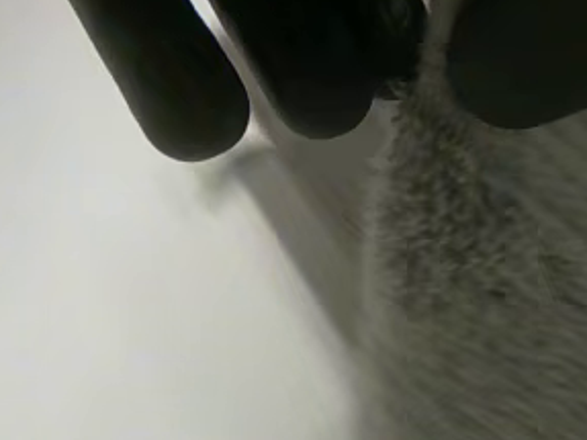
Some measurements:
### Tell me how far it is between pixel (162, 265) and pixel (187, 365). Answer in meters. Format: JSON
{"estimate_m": 0.055}

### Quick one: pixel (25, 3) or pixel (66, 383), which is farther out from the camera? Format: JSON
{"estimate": "pixel (25, 3)"}

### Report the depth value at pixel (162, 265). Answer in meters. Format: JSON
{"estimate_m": 0.348}

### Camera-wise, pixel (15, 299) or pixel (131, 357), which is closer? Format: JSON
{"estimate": "pixel (131, 357)"}

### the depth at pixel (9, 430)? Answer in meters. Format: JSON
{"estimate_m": 0.356}

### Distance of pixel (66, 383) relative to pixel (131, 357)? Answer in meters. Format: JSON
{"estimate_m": 0.036}

